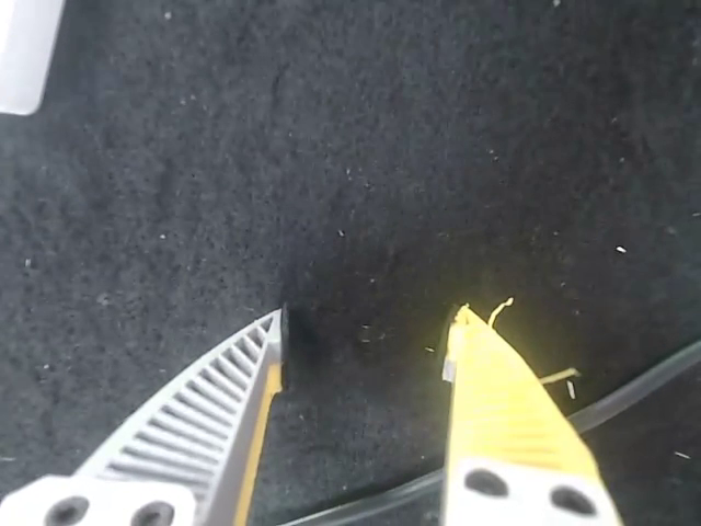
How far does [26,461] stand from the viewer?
131mm

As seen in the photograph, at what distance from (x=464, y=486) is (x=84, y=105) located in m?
0.11

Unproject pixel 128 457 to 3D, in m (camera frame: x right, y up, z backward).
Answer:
(-0.030, -0.029, -0.072)

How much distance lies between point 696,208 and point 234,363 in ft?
0.37

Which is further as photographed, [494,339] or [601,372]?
[601,372]

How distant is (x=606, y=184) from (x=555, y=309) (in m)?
0.03

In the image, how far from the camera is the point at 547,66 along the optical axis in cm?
11.2

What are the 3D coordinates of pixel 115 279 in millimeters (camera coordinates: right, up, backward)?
(-54, -6, -122)

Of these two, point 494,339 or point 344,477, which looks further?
point 344,477

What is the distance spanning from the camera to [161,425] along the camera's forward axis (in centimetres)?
7.8

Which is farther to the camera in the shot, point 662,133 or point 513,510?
point 662,133

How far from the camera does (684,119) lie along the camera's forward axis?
0.375ft

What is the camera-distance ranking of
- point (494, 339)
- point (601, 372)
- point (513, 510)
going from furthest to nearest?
point (601, 372)
point (494, 339)
point (513, 510)

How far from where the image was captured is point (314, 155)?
0.12 m

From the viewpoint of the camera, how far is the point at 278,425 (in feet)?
0.42

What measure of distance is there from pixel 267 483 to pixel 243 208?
7.3 centimetres

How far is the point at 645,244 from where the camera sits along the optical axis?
120 mm

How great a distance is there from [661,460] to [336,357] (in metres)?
0.09

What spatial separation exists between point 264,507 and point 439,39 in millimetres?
125

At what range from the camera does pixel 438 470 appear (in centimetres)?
13.1

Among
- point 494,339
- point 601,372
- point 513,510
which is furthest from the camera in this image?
point 601,372

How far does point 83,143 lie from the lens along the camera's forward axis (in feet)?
0.38

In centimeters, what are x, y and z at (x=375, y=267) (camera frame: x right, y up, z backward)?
(0.9, -0.3, -12.1)
